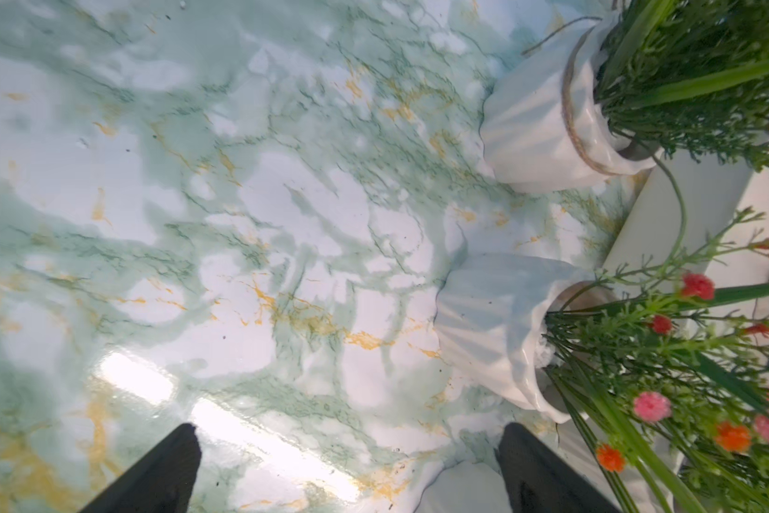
Operator: What is the depth gap between the gripper fingertips and the potted gypsophila at pixel (665,78), along the approach direction only?
[A] 2.5 in
[B] 4.1 in
Robot: B
Operator: End effector frame, image vertical: up or down toward the ribbed white pot at pixel (531,156)?
[A] down
[B] up
Robot: B
Operator: What is the lateral distance, with direction, from the gripper tips to the potted gypsophila at pixel (665,78)?
[A] 5.9 in right
[B] 5.9 in left
Robot: A
Operator: What is the depth gap between the gripper fingertips and the ribbed white pot at pixel (531,156), along the approach direction only?
[A] 6.1 in
[B] 3.0 in
Robot: A
Operator: Which way is the ribbed white pot at pixel (531,156) from the gripper, left or right?
[A] left
[B] right
Robot: B
